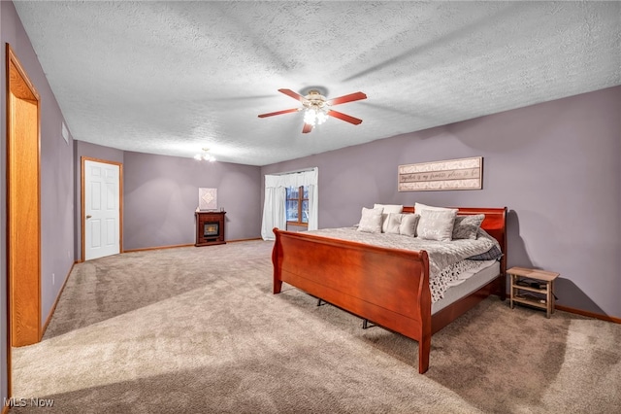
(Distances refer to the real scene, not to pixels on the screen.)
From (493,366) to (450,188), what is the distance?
263cm

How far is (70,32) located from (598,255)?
5235 mm

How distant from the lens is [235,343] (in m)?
2.25

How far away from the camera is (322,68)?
2.38m

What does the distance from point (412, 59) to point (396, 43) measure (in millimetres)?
320

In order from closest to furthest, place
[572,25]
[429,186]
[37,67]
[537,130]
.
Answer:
[572,25], [37,67], [537,130], [429,186]

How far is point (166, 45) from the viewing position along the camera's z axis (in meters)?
2.05

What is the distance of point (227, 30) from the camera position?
189 centimetres

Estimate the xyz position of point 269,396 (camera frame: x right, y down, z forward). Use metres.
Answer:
(-0.26, 1.18, 1.65)

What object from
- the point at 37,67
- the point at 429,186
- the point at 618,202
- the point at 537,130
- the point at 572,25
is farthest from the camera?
the point at 429,186

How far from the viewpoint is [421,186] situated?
14.2 ft

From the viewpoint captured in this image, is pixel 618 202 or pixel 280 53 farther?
pixel 618 202

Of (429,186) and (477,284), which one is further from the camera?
(429,186)

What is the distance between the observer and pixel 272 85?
2709 mm

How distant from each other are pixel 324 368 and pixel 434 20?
101 inches

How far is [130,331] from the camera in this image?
243 centimetres

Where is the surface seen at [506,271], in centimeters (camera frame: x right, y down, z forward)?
(225, 74, 302)

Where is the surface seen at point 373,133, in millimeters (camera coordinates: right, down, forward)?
(1102, -1290, 4637)

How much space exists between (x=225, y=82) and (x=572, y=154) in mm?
3878

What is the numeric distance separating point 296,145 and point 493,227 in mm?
3731

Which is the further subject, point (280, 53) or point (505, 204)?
point (505, 204)

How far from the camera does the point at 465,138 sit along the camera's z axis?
3844mm

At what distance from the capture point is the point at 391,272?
2.16m
